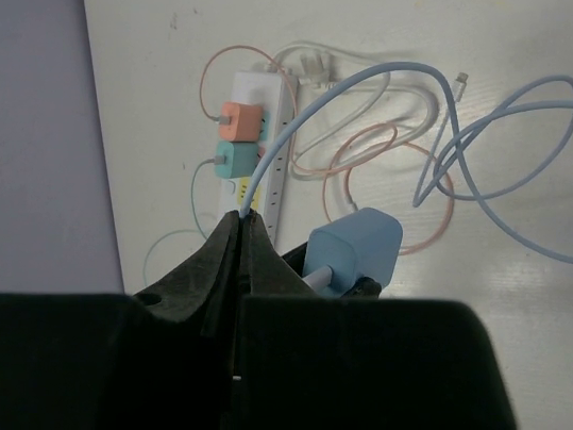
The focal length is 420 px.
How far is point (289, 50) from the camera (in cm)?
49.2
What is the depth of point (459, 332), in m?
0.03
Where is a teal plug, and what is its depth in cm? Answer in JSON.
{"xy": [236, 158], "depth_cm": 46.9}
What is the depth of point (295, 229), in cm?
50.2
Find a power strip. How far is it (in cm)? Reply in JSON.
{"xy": [255, 88], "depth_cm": 49.1}
